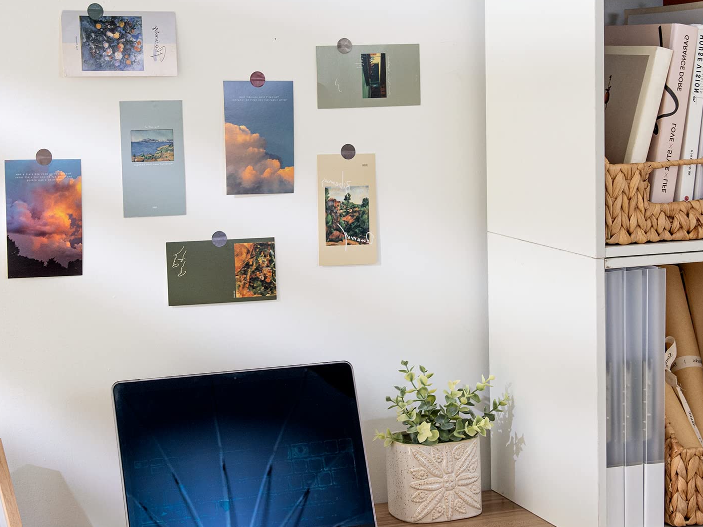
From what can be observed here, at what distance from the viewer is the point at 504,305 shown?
4.98ft

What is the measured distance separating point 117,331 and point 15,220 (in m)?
0.20

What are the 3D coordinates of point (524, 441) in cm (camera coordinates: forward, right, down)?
(148, 25, 26)

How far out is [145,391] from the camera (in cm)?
135

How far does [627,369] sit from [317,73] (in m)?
0.60

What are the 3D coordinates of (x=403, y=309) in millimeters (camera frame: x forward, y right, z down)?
(1549, 79, 70)

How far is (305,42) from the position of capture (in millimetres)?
1475

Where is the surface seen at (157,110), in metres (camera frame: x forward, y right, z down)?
(1.43, -0.27, -0.21)

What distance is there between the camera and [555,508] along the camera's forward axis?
1.41 m

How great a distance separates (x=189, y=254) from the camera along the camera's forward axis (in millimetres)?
1455

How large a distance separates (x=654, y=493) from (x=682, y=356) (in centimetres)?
23

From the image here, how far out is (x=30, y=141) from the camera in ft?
4.56

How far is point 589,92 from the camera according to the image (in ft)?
4.16

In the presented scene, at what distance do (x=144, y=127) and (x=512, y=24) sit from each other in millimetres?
537

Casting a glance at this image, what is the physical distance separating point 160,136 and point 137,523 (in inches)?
20.7

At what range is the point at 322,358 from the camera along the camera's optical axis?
1522 mm

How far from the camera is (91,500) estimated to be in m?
1.45

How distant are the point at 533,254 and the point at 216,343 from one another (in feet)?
1.54
